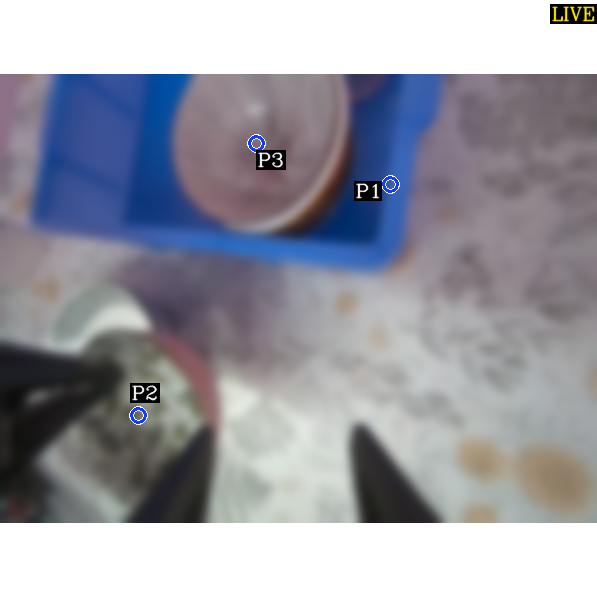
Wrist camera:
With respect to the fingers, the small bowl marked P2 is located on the left.
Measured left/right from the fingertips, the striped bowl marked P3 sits 2 cm left.
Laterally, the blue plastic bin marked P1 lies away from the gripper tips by 6 cm right.
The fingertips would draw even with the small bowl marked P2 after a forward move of 9 cm.
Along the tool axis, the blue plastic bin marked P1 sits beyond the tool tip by 9 cm.
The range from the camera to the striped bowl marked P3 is 21 cm.
